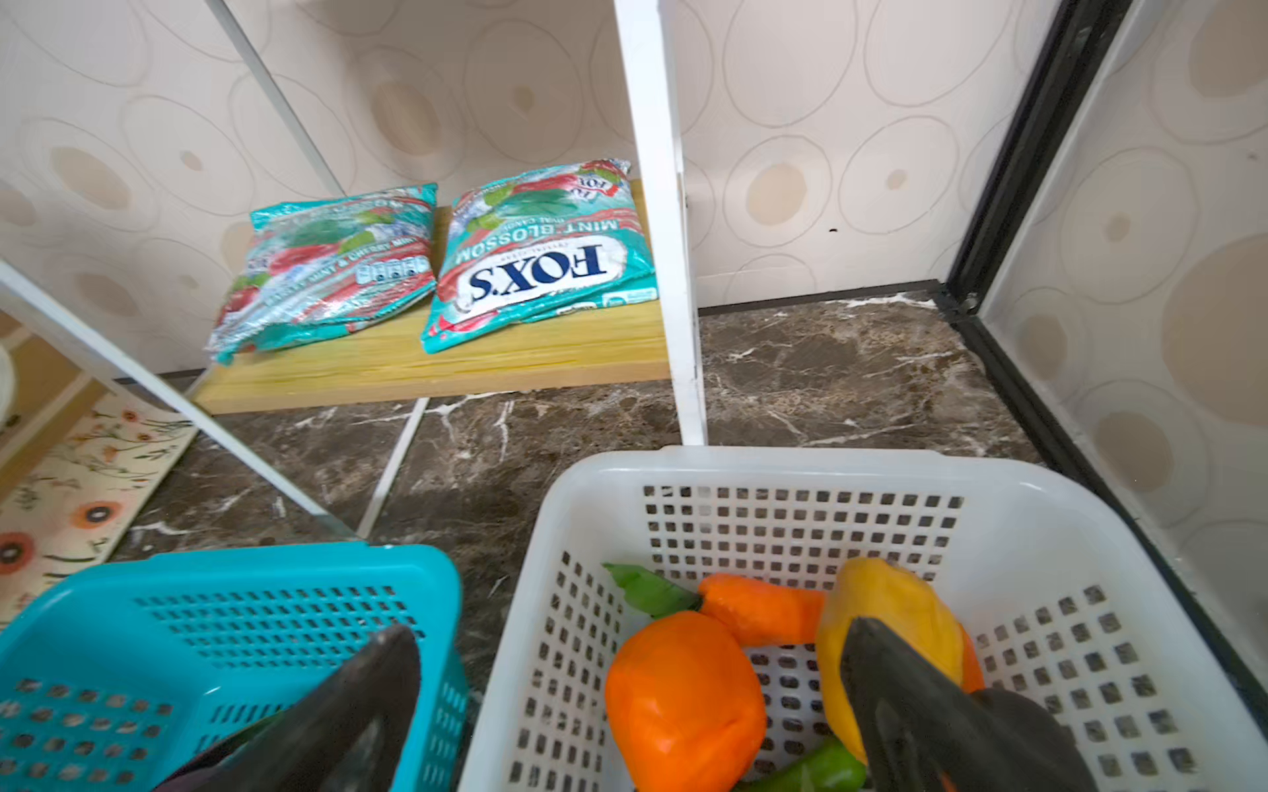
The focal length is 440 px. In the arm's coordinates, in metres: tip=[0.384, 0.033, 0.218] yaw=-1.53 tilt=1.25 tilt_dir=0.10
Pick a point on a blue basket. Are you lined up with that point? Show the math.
Blue basket: pixel (169, 647)
Going straight down, the gripper lands at: (681, 749)
Gap right in the image ~ -0.322 m
Gap up in the image ~ 0.061 m
Image right, in the arm's axes = (cos(yaw), sin(yaw)) = (cos(-1.53), sin(-1.53)) = (0.041, -0.999)
Image up, in the arm's axes = (-sin(yaw), cos(yaw)) = (0.999, 0.041)
Move = gap right * image right + gap up * image up = -0.322 * (0.041, -0.999) + 0.061 * (0.999, 0.041) = (0.048, 0.324) m
Goal = tip + move = (0.384, 0.033) + (0.048, 0.324) = (0.432, 0.357) m
Length of the move = sqrt(0.048**2 + 0.324**2) = 0.328 m
Lined up (within 0.02 m)? 0.328 >= 0.02, so no
